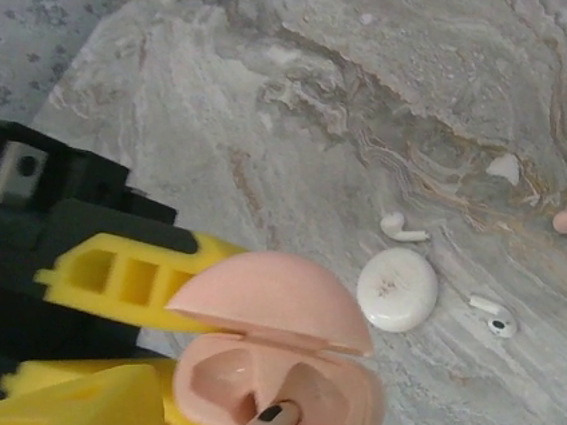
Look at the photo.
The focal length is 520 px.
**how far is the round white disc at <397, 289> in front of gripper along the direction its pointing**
Approximately 18 cm.

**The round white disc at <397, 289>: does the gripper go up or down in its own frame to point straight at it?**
Down.

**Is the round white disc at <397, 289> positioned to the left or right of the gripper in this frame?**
Right.

